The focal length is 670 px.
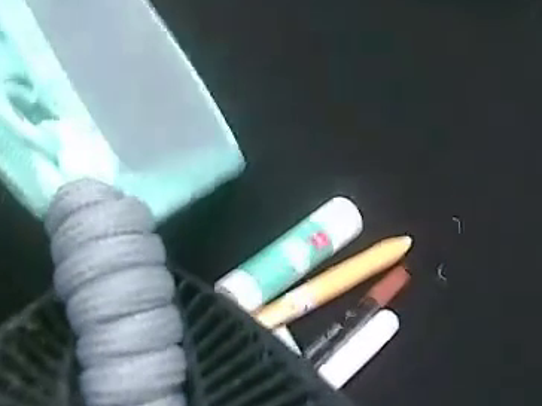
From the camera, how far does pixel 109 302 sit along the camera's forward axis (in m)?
0.100

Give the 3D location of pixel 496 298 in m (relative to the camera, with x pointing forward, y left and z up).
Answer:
(0.383, -0.119, -0.051)

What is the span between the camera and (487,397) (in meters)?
0.360

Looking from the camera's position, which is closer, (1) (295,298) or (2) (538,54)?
(1) (295,298)

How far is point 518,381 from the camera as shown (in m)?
0.371

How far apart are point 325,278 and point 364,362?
0.141 feet

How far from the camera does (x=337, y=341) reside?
334 millimetres

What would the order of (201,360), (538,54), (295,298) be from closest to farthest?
(201,360) < (295,298) < (538,54)

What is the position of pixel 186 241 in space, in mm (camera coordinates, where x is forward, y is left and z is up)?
(320, 40, -19)

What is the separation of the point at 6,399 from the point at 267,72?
301 millimetres

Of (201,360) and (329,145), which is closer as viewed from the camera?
(201,360)

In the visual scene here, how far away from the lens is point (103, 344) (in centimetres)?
9.9

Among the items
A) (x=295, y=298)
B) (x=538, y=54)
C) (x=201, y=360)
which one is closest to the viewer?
(x=201, y=360)

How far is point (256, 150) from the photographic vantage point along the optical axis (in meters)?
0.352

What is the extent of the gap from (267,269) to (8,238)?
122mm

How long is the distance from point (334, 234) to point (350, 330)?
4.8cm

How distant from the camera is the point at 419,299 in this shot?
0.363 m

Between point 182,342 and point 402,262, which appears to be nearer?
point 182,342

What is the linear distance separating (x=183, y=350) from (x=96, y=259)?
20 millimetres

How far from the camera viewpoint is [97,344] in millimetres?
100

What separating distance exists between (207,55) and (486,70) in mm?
182

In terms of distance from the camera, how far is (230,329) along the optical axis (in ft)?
0.361

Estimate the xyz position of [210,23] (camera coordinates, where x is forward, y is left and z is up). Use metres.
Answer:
(0.367, 0.033, 0.099)
